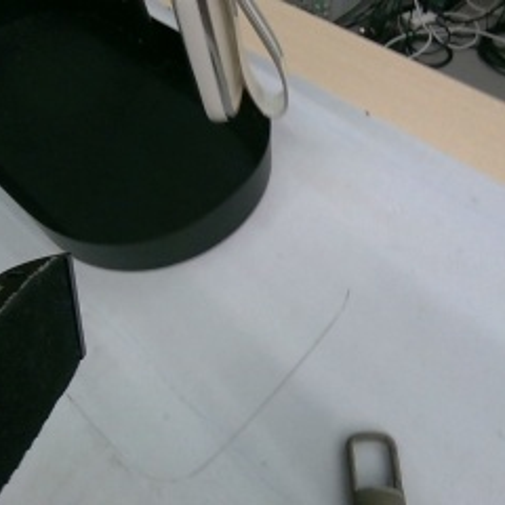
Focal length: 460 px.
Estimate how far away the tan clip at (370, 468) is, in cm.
18.6
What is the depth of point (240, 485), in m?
0.194
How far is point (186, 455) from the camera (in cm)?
20.2
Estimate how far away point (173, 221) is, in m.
0.263
